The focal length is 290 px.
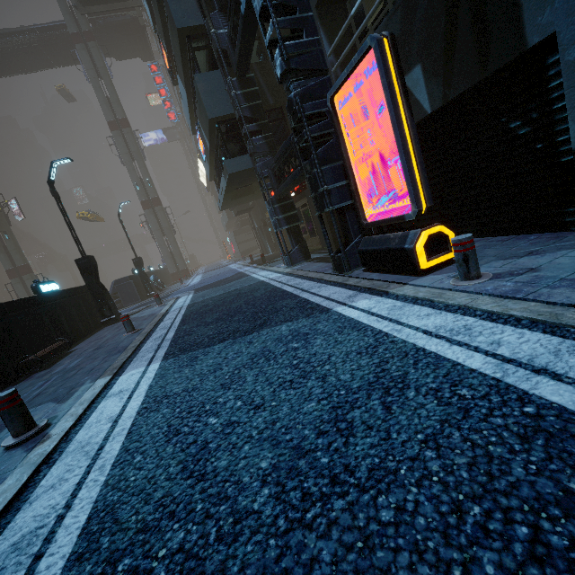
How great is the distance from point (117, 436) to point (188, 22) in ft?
42.4

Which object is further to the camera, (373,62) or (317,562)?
(373,62)

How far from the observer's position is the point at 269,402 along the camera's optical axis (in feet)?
8.23

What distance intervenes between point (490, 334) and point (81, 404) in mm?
4922

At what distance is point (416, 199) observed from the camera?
4191 millimetres

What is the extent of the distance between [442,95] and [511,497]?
19.8 ft

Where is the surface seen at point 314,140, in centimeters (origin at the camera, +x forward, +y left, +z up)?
(634, -58, 324)

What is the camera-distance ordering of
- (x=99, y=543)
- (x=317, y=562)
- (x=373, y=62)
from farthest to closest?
(x=373, y=62), (x=99, y=543), (x=317, y=562)

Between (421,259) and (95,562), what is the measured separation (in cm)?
446

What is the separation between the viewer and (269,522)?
4.75 feet

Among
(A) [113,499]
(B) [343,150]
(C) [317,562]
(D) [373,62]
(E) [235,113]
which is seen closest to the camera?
(C) [317,562]

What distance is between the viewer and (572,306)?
2.34m

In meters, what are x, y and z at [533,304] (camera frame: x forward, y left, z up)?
(2.59, -2.22, -0.15)

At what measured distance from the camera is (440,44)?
4.79 meters

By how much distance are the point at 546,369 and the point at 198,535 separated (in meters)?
2.27

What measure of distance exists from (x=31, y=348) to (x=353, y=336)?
9370 mm

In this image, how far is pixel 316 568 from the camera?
119 cm

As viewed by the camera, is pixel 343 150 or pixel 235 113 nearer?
pixel 343 150

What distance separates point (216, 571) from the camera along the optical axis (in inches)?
51.3

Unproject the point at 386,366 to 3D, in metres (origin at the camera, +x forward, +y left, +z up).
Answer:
(2.45, -0.84, -0.67)

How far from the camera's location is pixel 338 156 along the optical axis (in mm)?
5992

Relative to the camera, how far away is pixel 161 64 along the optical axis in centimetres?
5725

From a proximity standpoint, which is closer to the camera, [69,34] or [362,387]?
[362,387]
